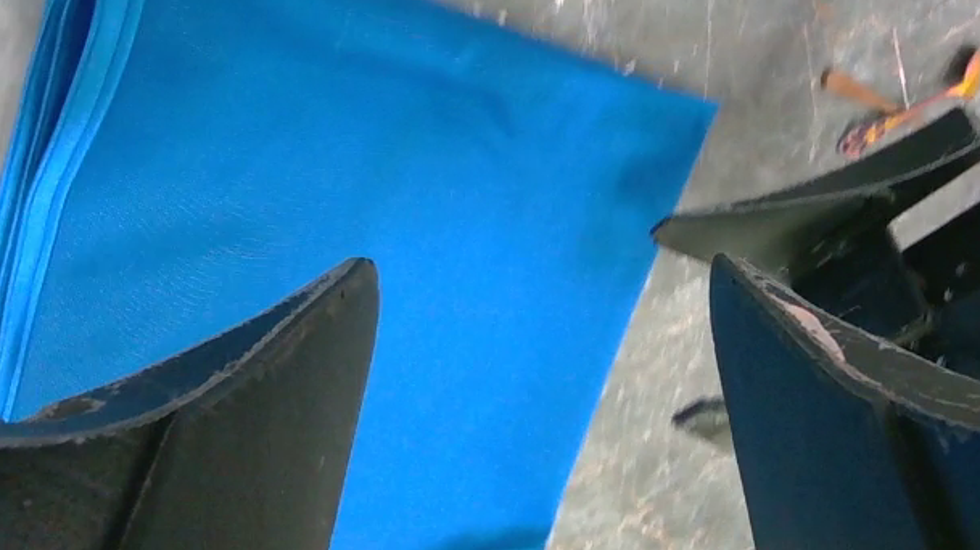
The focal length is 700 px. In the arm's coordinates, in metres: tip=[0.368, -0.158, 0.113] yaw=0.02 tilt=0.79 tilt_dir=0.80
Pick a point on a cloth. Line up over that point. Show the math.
Cloth: at (284, 123)
Going straight down, the gripper lands at: (356, 149)
Gap right in the image ≈ -0.022 m
Gap up in the image ≈ 0.013 m
Image right, in the arm's axes = (cos(yaw), sin(yaw)) = (cos(0.02), sin(0.02)) = (1.000, 0.020)
Image up, in the arm's axes = (-sin(yaw), cos(yaw)) = (-0.020, 1.000)
Move = gap right × image right + gap up × image up = -0.022 × (1.000, 0.020) + 0.013 × (-0.020, 1.000) = (-0.022, 0.013) m
New position = tip + move = (0.368, -0.158) + (-0.022, 0.013) = (0.346, -0.145) m
Length of the move = √((-0.022)² + 0.013²) = 0.026 m
Lined up already (within 0.02 m)? 0.026 ≥ 0.02, so no
